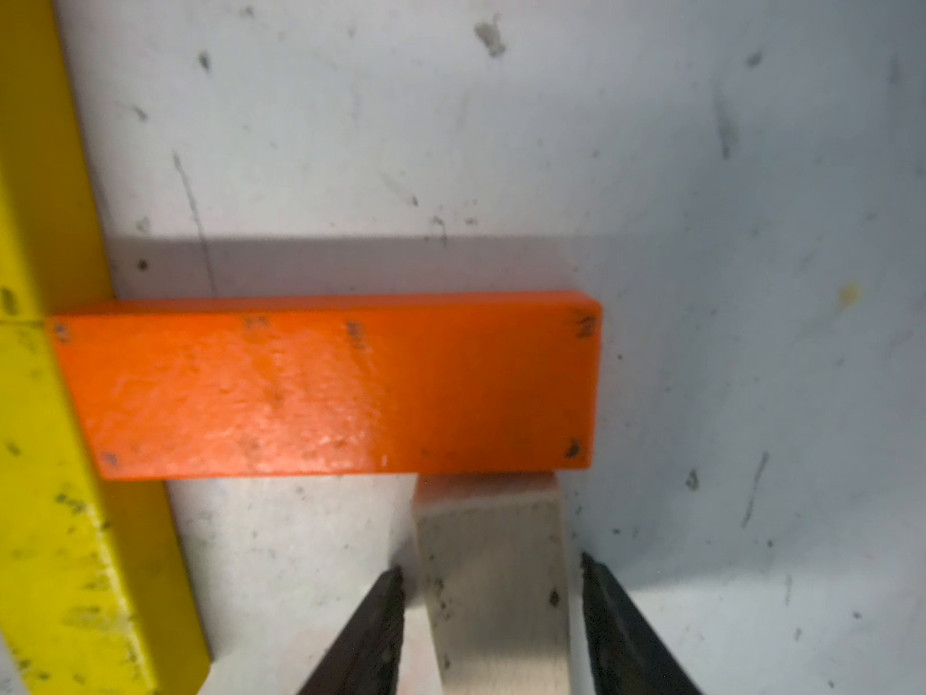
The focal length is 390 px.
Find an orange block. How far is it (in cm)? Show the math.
Position in the image: (419, 382)
Endpoints: (71, 391), (597, 380)
Apparent span = √((597 - 71)² + (391 - 380)²) = 526 px
Real span ≈ 8.8 cm
Depth = focal length × real span / apparent span = 390 × 8.8 / 526 = 6.5 cm
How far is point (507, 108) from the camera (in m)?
0.07
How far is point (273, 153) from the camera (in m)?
0.07
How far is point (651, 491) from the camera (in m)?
0.09
